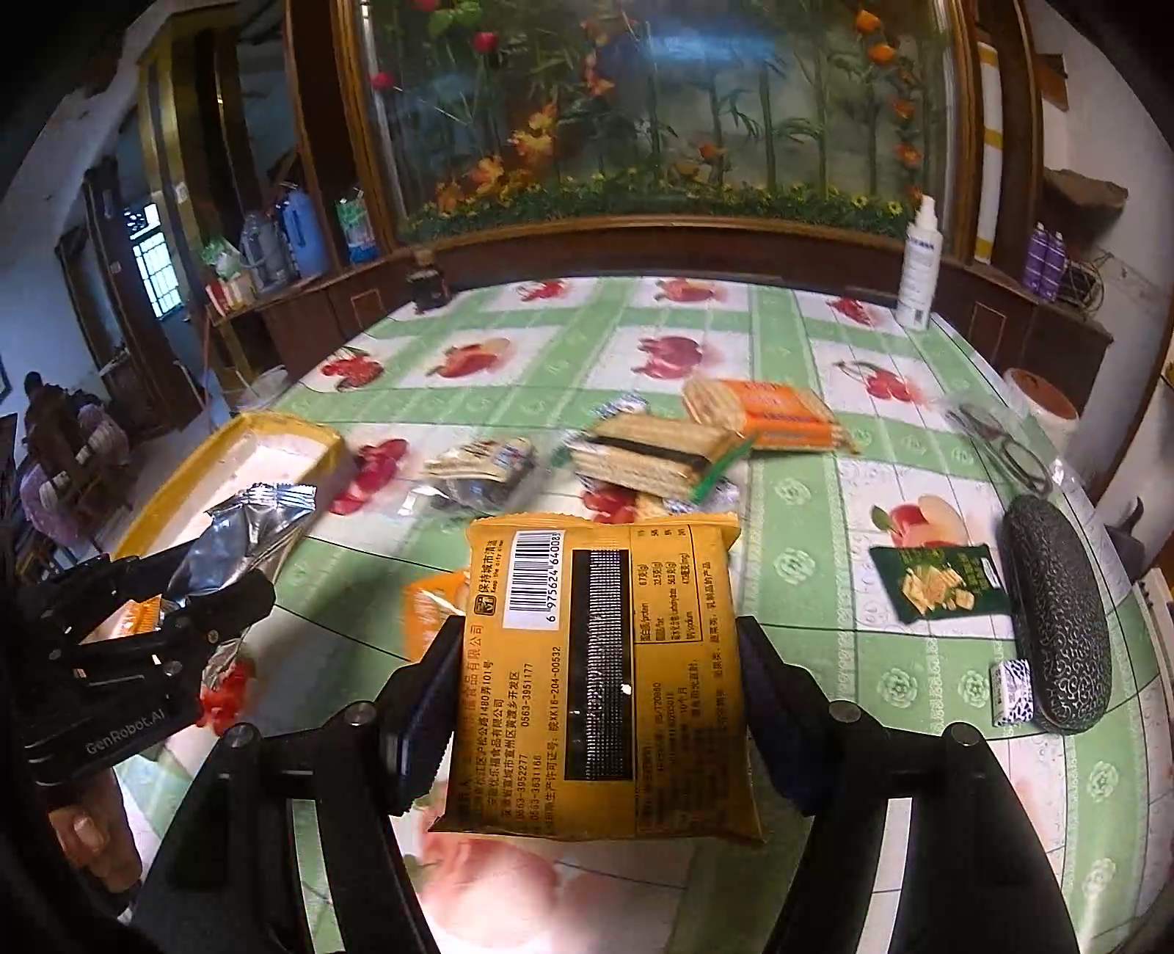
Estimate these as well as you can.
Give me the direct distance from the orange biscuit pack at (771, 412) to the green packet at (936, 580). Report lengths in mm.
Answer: 145 mm
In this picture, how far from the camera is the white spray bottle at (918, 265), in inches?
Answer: 14.6 in
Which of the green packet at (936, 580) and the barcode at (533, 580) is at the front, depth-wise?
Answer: the barcode
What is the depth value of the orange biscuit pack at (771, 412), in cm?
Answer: 26.7 cm
